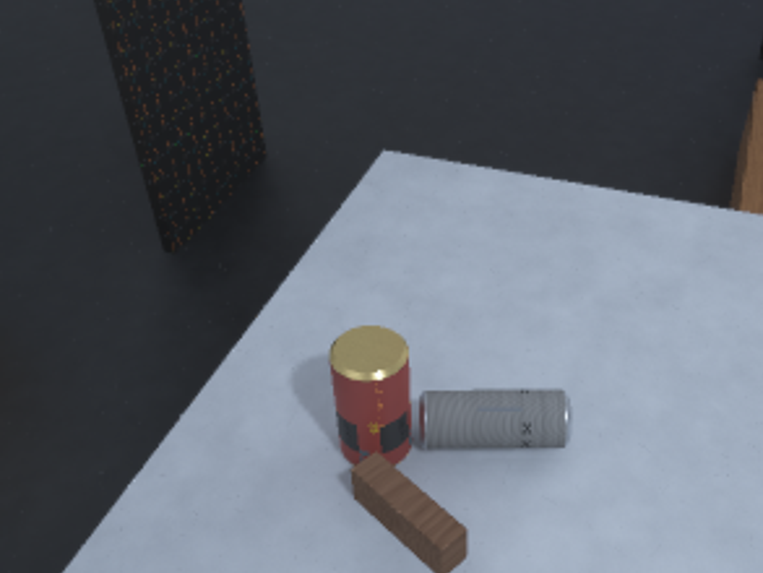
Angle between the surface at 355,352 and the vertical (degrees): 90°
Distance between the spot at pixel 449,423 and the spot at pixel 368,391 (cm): 9 cm
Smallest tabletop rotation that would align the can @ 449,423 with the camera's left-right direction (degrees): 2°
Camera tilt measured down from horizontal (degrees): 39°
